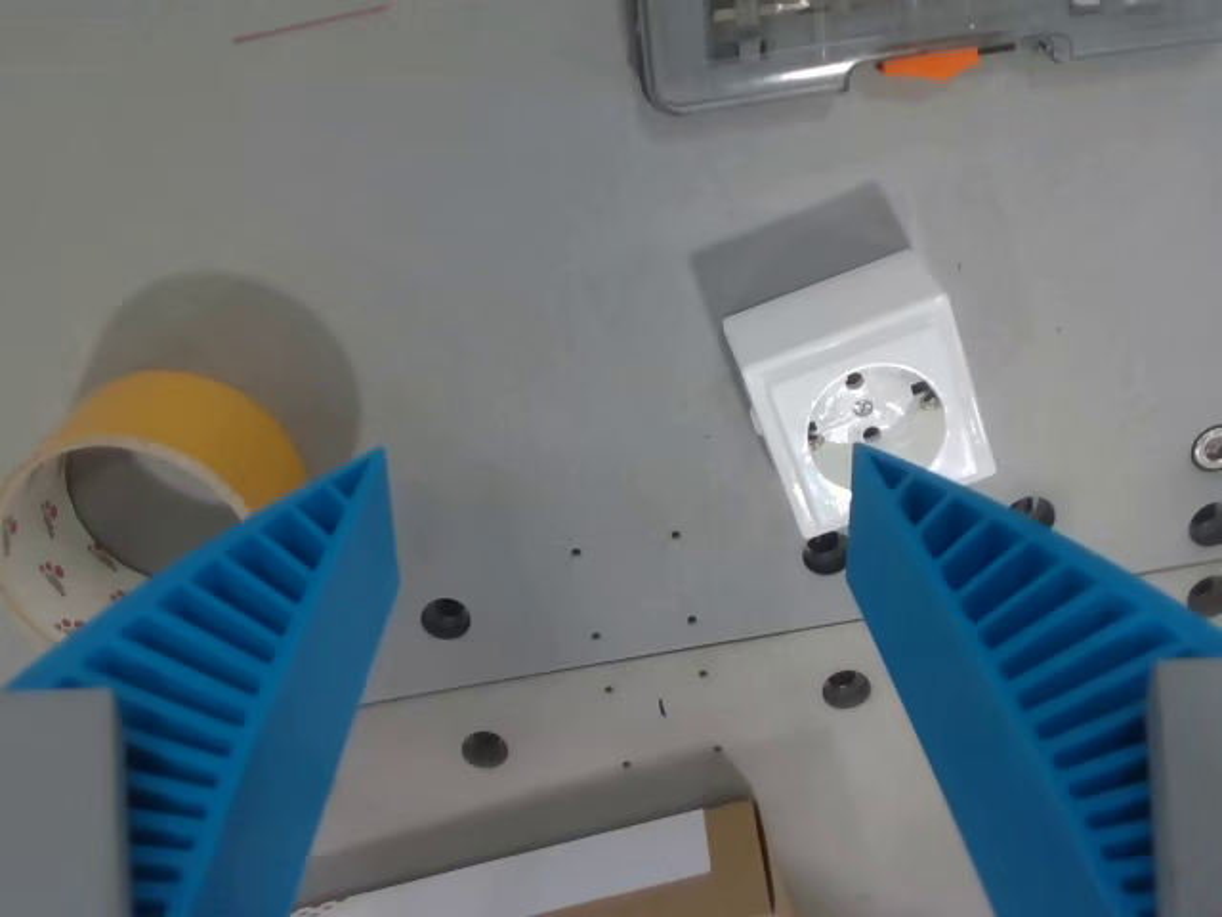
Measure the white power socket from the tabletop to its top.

51 millimeters.

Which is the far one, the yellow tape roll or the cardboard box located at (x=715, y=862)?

The cardboard box.

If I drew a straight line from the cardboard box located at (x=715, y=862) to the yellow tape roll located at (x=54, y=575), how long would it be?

252 millimeters.

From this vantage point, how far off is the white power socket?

327 millimeters.

